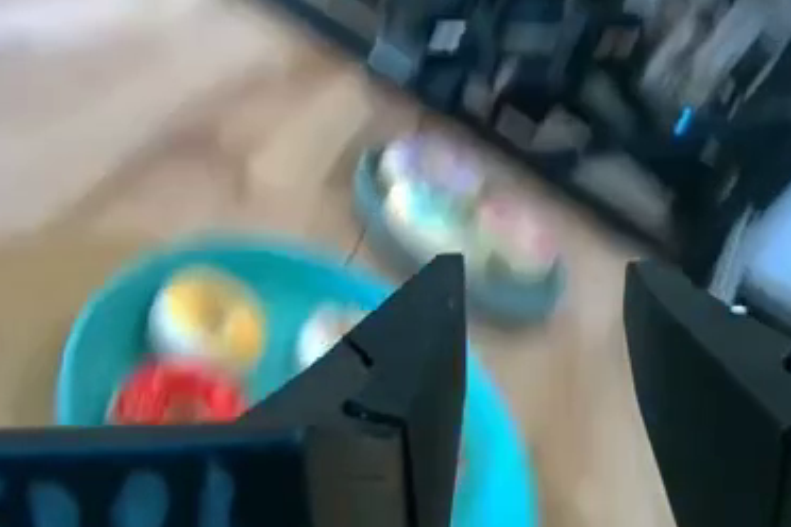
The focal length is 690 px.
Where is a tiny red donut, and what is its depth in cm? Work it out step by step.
Pixel: (173, 394)
Edges: (120, 393), (241, 393)
Size in the image = 241 - 120 = 121 px
Real size: about 4.1 cm
Distance = focal length * real size / size in the image = 690 * 4.1 / 121 = 23.4 cm
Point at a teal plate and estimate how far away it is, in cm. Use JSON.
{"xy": [300, 279], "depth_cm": 33.4}
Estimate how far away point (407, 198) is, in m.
0.463
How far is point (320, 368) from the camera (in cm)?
6.9
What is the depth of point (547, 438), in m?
0.381
